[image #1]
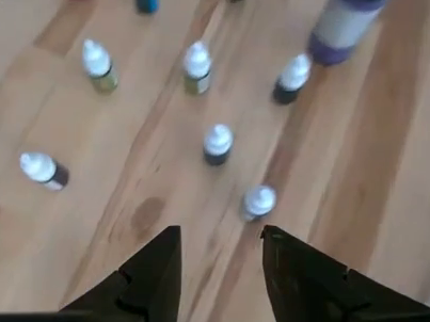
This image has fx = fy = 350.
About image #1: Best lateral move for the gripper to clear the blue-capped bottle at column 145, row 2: right.
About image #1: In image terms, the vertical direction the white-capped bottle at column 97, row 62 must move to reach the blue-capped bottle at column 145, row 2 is up.
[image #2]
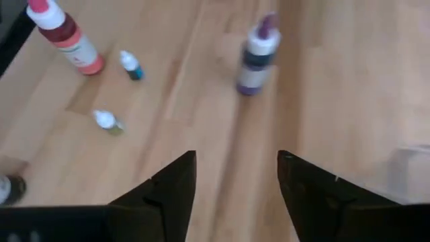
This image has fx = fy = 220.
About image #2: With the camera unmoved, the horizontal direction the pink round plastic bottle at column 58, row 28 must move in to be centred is right.
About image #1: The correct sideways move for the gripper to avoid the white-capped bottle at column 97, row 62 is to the right.
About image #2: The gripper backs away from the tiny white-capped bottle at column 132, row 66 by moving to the right.
